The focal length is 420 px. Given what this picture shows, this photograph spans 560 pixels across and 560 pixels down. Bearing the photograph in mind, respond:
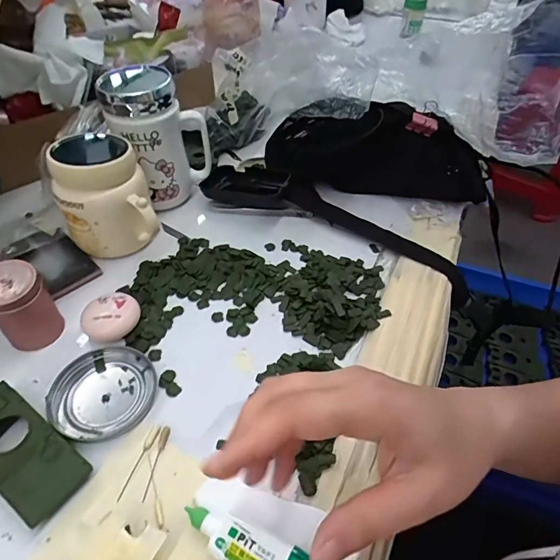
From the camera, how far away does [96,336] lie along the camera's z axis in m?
0.367

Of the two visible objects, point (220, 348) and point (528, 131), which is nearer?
point (220, 348)

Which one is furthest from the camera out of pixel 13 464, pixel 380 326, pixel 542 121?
pixel 542 121

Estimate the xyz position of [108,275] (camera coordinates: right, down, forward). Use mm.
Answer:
(-174, -5, 434)

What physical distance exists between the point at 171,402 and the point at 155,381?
0.024 m

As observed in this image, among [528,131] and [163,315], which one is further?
[528,131]

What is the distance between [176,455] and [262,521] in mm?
81

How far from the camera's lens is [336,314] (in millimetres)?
381

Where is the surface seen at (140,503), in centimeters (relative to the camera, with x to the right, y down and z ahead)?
(-9.4, 15.2, 29.2)

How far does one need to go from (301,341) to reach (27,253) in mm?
301

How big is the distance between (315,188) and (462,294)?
0.217m

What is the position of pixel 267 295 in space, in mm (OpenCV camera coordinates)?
(-12, 15, 417)

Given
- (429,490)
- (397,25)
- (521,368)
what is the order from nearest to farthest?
1. (429,490)
2. (521,368)
3. (397,25)

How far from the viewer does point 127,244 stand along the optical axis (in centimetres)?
42.9

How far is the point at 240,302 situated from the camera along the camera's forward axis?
0.410 m

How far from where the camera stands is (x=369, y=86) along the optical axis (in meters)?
0.399

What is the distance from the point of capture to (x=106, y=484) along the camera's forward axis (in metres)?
0.297

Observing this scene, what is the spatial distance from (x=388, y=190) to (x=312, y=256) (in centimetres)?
15.9

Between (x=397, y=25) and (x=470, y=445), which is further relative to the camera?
(x=397, y=25)

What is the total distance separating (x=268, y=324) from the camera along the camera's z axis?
15.58 inches

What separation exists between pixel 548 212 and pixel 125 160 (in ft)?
5.954

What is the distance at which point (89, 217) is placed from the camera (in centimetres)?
40.0

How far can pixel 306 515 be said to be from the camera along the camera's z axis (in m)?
0.284
